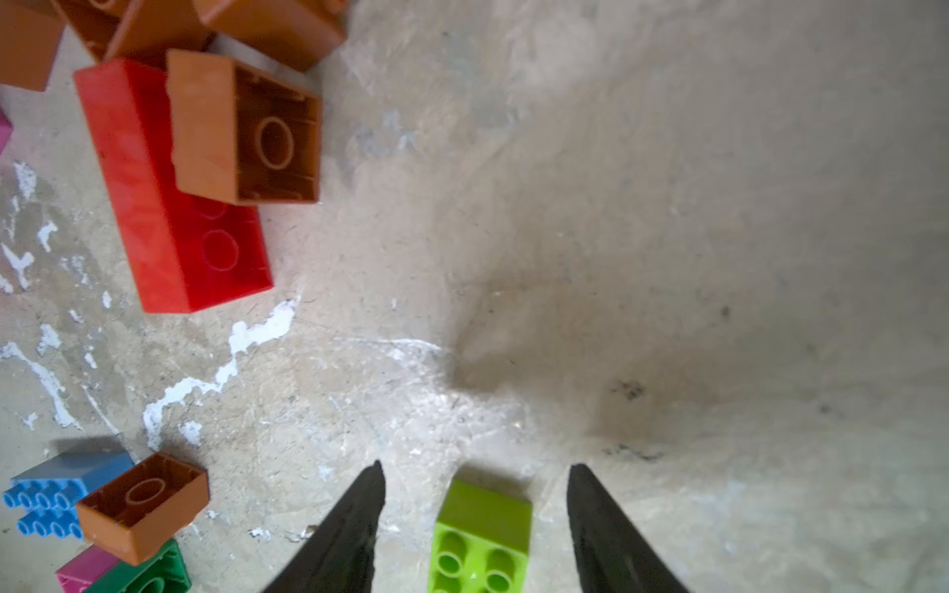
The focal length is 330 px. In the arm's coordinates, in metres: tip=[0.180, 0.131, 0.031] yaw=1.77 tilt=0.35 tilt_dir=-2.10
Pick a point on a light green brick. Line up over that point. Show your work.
Light green brick: pixel (482, 534)
Spot straight below the gripper: (492, 431)
Error right in the picture ≈ 0.001 m
Error up in the picture ≈ -0.025 m
Picture right, in the arm's axes = (cos(yaw), sin(yaw)) = (cos(1.77), sin(1.77)) = (-0.198, 0.980)
Picture up, in the arm's axes = (-sin(yaw), cos(yaw)) = (-0.980, -0.198)
Move = error right × picture right + error up × picture up = 0.001 × (-0.198, 0.980) + (-0.025) × (-0.980, -0.198) = (0.024, 0.006) m
Goal = tip + move = (0.180, 0.131) + (0.024, 0.006) = (0.204, 0.137) m
Length of the move = √(0.024² + 0.006²) = 0.025 m
Already lined up (within 0.02 m)? 0.025 ≥ 0.02, so no
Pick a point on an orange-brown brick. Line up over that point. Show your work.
Orange-brown brick: pixel (241, 129)
Spot straight below the gripper: (492, 431)
Error right in the picture ≈ -0.064 m
Error up in the picture ≈ 0.091 m
Picture right, in the arm's axes = (cos(yaw), sin(yaw)) = (cos(1.77), sin(1.77)) = (-0.198, 0.980)
Picture up, in the arm's axes = (-sin(yaw), cos(yaw)) = (-0.980, -0.198)
Move = error right × picture right + error up × picture up = -0.064 × (-0.198, 0.980) + 0.091 × (-0.980, -0.198) = (-0.077, -0.081) m
Goal = tip + move = (0.180, 0.131) + (-0.077, -0.081) = (0.103, 0.050) m
Length of the move = √((-0.077)² + (-0.081)²) = 0.112 m
Already lined up (within 0.02 m)? 0.112 ≥ 0.02, so no
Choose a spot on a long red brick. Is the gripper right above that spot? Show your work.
Long red brick: pixel (169, 195)
Spot straight below the gripper: (492, 431)
Error right in the picture ≈ -0.088 m
Error up in the picture ≈ 0.075 m
Picture right, in the arm's axes = (cos(yaw), sin(yaw)) = (cos(1.77), sin(1.77)) = (-0.198, 0.980)
Picture up, in the arm's axes = (-sin(yaw), cos(yaw)) = (-0.980, -0.198)
Move = error right × picture right + error up × picture up = -0.088 × (-0.198, 0.980) + 0.075 × (-0.980, -0.198) = (-0.056, -0.101) m
Goal = tip + move = (0.180, 0.131) + (-0.056, -0.101) = (0.124, 0.030) m
Length of the move = √((-0.056)² + (-0.101)²) = 0.115 m
Lined up (within 0.02 m)? 0.115 ≥ 0.02, so no
